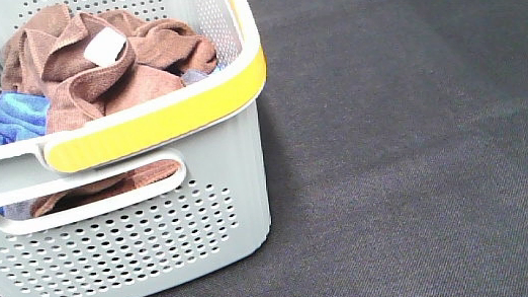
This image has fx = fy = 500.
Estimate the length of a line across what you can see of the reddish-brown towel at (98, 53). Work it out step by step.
Actual size ≈ 20.6 cm
Edges: (4, 89), (180, 22)
Apparent size = √((180 − 4)² + (89 − 22)²) = 188 px
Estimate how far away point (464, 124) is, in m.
0.519
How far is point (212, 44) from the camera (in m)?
0.553
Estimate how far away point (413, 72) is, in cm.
58.5
